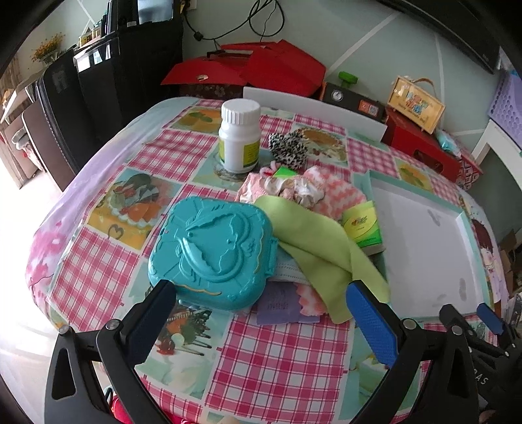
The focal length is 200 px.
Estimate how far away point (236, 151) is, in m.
0.254
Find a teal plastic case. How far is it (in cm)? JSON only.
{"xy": [212, 248], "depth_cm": 12.4}
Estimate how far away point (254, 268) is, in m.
0.121
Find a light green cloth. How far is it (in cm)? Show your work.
Position in the image: (313, 241)
Opposite edges: (298, 267), (346, 233)
Span in the image = √((346 − 298)² + (267 − 233)²) = 59 px
True span ≈ 5.1 cm
Distance = focal length × true span ÷ span in the image = 200 × 5.1 ÷ 59 = 17.3 cm
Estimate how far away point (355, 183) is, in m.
0.304
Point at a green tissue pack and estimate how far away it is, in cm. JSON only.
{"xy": [362, 225], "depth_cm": 20.9}
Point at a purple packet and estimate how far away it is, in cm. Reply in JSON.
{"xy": [281, 303], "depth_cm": 17.3}
